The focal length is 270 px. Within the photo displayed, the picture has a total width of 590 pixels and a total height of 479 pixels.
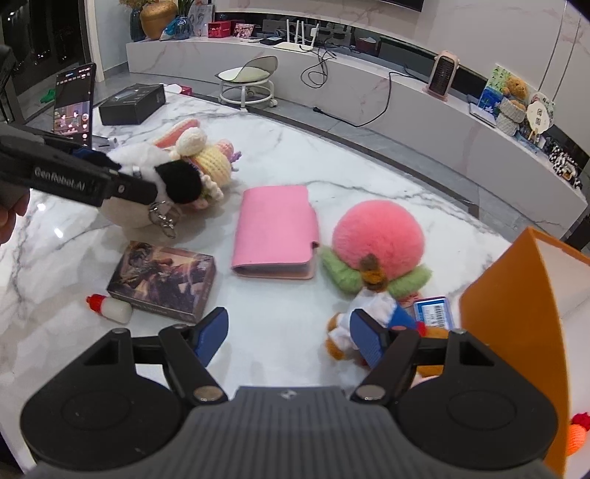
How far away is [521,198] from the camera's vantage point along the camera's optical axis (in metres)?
1.014

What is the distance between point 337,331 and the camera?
19.1cm

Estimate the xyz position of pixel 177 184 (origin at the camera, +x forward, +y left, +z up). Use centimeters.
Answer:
(20.9, 9.2, 5.2)

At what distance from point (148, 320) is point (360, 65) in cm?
143.2

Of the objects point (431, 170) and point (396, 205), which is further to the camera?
point (431, 170)

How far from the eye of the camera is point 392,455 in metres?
0.037

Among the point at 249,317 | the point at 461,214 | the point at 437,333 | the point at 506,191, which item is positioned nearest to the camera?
the point at 437,333

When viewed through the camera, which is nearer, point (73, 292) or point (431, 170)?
point (73, 292)

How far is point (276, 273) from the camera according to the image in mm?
249

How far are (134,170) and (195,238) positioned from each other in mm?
104

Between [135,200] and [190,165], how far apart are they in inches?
2.27

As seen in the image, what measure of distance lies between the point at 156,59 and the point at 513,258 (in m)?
2.417

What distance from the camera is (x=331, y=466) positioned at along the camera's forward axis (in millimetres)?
37

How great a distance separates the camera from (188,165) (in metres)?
0.214

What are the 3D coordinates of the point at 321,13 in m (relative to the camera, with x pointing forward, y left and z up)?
(1.139, -0.178, 1.333)

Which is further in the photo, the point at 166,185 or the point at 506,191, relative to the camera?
the point at 506,191

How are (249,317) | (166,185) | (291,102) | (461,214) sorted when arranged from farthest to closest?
(291,102) > (461,214) > (249,317) > (166,185)

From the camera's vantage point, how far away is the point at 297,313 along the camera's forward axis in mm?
232

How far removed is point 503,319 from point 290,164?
1.017ft

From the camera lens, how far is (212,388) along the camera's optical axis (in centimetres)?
5.8

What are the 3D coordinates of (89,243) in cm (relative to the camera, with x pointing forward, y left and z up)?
(25.2, 22.6, 0.6)

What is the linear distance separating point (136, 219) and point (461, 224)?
0.383 m

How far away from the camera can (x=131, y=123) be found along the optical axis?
1.337ft
